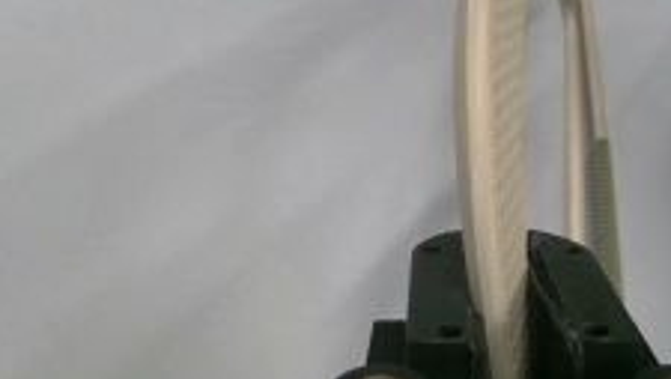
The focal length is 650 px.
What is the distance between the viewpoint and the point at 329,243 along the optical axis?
176 millimetres

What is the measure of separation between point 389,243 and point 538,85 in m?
0.10

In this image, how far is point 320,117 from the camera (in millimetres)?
201

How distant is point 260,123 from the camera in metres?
0.19

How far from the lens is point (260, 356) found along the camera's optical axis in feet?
0.50

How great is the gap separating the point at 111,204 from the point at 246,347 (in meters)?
0.05

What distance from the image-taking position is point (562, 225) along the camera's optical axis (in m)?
0.20

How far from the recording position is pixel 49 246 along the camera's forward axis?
15.8 cm

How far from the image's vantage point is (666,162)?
231 millimetres

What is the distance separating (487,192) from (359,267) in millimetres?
90

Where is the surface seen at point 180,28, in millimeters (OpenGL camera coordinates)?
(-45, 48, -209)

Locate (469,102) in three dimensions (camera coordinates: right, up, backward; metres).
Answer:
(0.018, 0.012, -0.087)

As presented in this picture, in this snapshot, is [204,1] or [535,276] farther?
[204,1]

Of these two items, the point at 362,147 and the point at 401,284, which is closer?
the point at 401,284

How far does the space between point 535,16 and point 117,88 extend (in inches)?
6.39

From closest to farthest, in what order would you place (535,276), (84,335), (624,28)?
(535,276)
(84,335)
(624,28)

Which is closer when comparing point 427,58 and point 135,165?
point 135,165

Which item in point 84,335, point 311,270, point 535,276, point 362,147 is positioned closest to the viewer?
point 535,276

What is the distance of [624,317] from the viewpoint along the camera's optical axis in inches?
3.03

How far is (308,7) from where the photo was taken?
23.0cm

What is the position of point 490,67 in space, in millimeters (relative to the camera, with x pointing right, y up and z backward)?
(21, 17, -88)

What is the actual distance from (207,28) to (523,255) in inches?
5.83

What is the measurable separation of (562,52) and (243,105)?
0.435 feet
